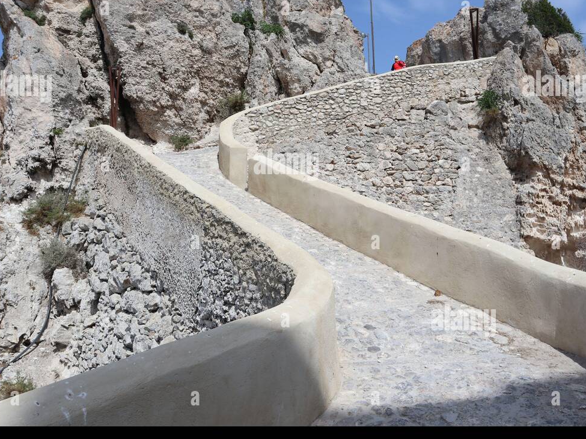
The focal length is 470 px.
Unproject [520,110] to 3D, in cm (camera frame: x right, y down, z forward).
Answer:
(556, -268, 1151)

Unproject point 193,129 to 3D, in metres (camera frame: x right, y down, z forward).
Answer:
(-2.94, -2.67, 13.78)

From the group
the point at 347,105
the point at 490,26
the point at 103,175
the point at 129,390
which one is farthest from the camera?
the point at 490,26

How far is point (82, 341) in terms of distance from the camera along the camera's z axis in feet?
25.6

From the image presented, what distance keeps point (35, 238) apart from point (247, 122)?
5.24 meters

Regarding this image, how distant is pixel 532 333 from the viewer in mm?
3982

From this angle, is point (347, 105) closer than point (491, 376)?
No

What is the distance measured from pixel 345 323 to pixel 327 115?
8304 millimetres

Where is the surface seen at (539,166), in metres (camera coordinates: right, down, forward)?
(5.82, -1.27, 11.19)

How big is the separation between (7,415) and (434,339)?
311cm

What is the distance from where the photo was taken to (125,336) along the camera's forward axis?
22.4 ft

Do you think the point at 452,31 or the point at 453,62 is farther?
the point at 452,31

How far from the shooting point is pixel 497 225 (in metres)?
11.2

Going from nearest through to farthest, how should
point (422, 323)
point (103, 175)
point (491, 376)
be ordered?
point (491, 376)
point (422, 323)
point (103, 175)

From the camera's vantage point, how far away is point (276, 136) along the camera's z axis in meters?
11.4

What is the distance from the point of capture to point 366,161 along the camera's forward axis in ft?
38.3

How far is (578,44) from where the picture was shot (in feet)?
44.0

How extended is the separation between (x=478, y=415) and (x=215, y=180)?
6833mm

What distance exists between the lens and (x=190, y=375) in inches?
91.5

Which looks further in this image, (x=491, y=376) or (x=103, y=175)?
(x=103, y=175)

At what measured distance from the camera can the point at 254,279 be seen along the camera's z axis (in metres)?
4.63

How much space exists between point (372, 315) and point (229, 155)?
525 centimetres

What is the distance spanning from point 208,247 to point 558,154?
959 centimetres
